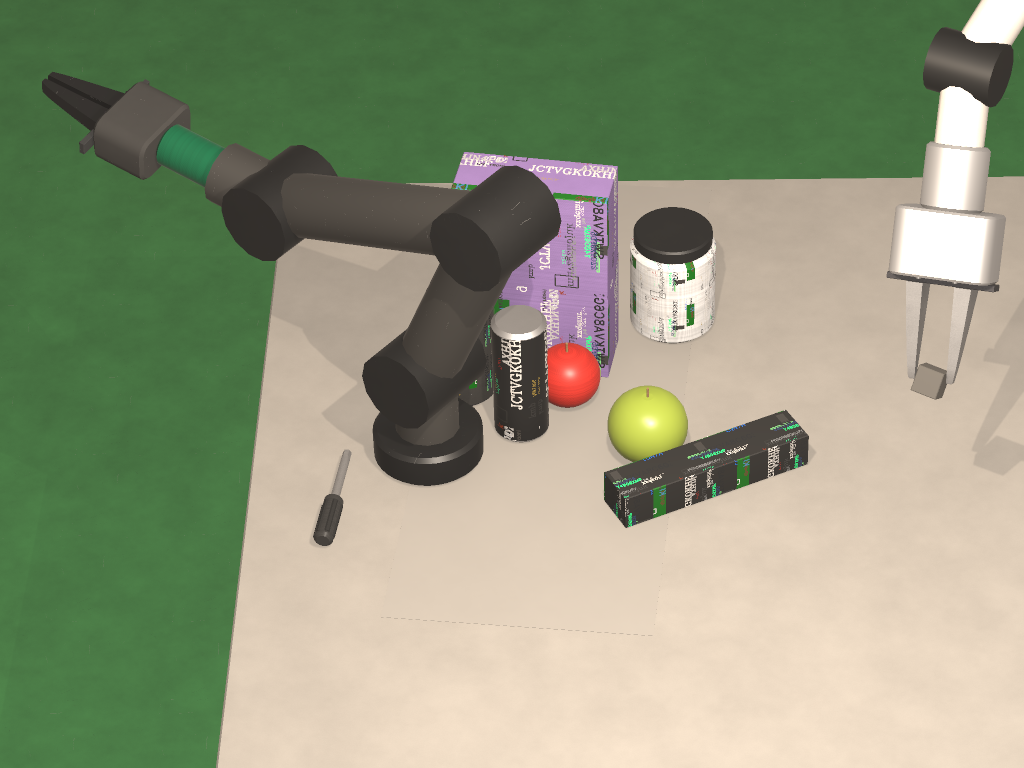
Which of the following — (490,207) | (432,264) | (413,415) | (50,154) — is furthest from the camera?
(50,154)

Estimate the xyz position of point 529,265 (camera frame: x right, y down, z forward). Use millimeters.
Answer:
(17, -115, 3119)

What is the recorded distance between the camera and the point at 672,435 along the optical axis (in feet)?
10.002

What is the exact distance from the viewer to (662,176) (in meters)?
4.757

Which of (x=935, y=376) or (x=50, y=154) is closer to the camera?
(x=935, y=376)

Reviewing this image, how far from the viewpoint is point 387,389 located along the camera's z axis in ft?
9.917

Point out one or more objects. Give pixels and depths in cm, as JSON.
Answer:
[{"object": "jar", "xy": [672, 275], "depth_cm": 316.7}, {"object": "box", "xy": [705, 468], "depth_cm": 302.5}]

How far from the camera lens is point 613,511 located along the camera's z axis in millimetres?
3035

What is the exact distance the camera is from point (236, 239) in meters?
3.101

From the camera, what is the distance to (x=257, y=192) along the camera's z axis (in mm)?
3045

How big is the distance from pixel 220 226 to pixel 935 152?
197.9 cm

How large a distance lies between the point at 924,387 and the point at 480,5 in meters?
2.329

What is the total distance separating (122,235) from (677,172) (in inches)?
32.29

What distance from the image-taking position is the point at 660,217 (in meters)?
3.200

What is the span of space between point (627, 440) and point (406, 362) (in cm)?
22.7

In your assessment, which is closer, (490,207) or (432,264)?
(490,207)

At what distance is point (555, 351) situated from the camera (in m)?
3.132

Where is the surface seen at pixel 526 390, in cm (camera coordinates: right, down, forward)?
(1.4, 0.6, 307.2)
